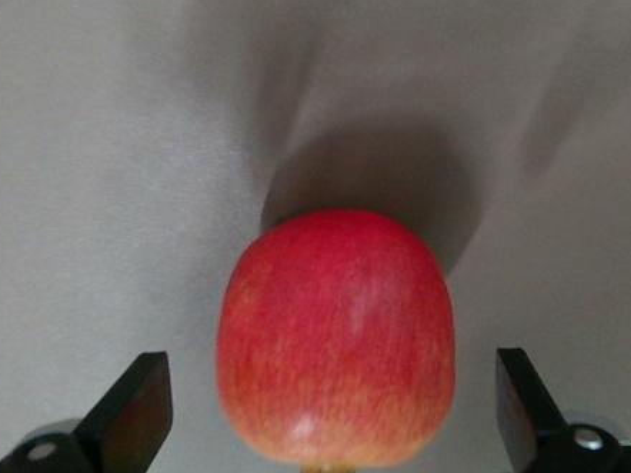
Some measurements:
In this image, the depth of the fruit near <336, 337> is roughly 14.1 cm.
In the plane normal to the approach direction, the tool must move to align with the fruit near <336, 337> by 0.2 cm to the right and 1.6 cm up.
